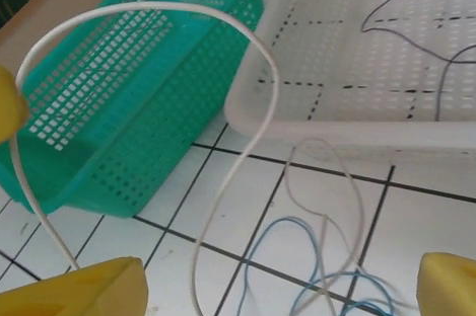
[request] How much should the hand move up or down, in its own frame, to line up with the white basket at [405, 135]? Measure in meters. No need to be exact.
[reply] It's 0.04 m down.
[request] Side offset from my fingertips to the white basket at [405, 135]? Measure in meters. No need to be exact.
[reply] From here, 0.07 m to the right.
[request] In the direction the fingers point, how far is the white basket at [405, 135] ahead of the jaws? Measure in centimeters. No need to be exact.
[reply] Roughly 14 cm ahead of the tips.
